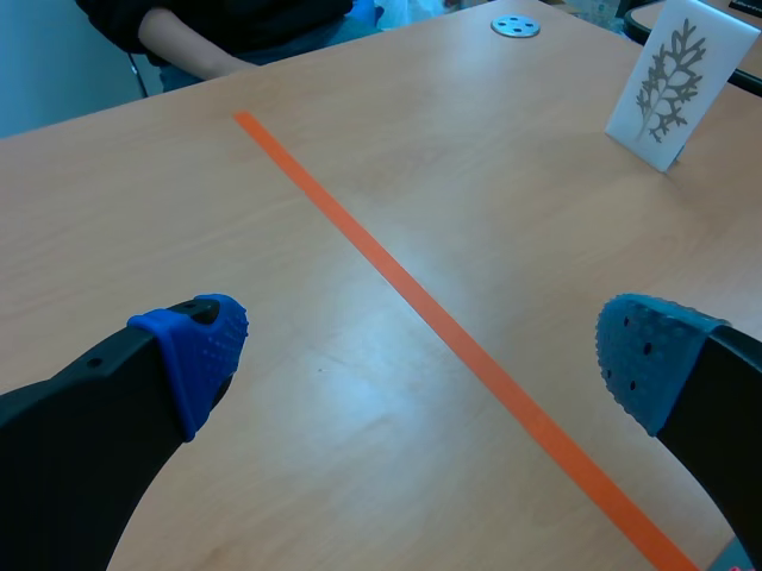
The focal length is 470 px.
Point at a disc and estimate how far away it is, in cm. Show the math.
Position in the image: (514, 25)
Edges: (491, 26), (539, 26)
Size in the image = 539 - 491 = 48 px
True size: about 7.8 cm
Depth = focal length * true size / size in the image = 470 * 7.8 / 48 = 76.4 cm
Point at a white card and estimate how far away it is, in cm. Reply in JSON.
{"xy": [667, 82], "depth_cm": 47.0}
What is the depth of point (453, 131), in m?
0.546
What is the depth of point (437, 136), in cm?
53.8
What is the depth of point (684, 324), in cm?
8.5
